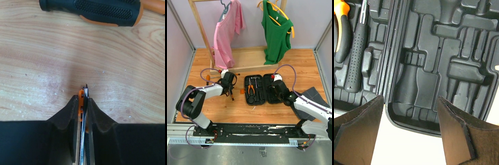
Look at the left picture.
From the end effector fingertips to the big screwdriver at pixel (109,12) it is 0.090 m.
